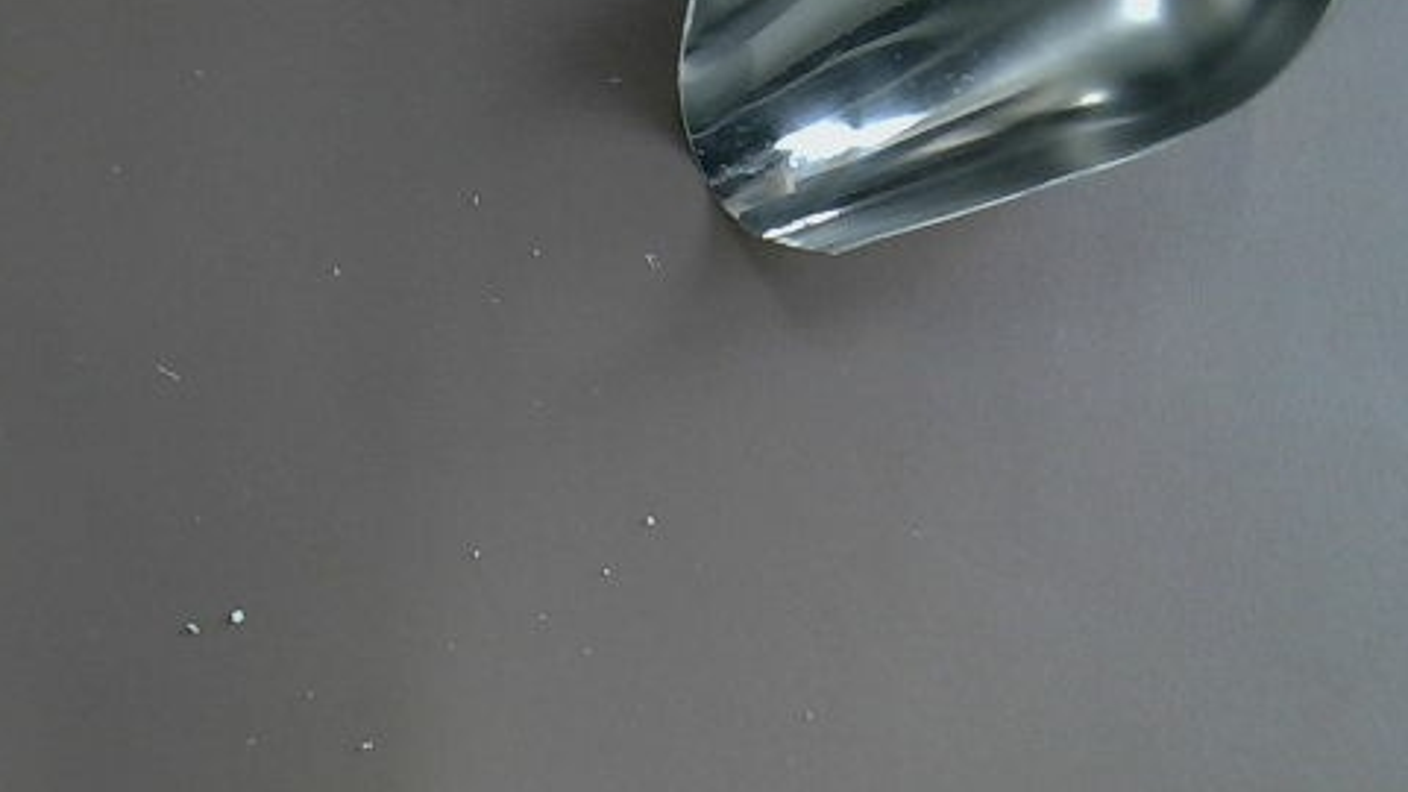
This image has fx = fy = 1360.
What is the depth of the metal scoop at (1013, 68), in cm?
29.7
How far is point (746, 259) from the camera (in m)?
0.332
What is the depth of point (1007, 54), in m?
0.306
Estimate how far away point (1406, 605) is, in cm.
34.0
